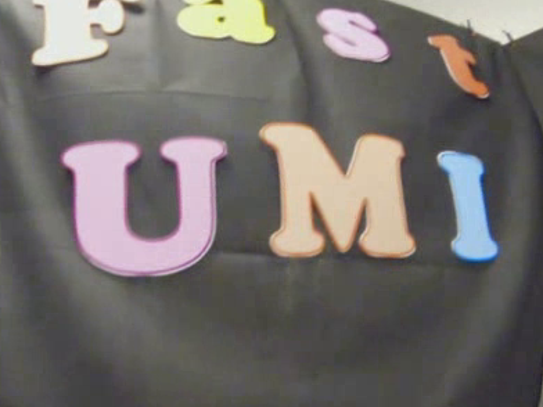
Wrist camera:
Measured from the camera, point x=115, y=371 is 68.4 cm away.
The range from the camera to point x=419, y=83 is 110.4 cm.
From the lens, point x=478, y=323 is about 90.2 cm away.
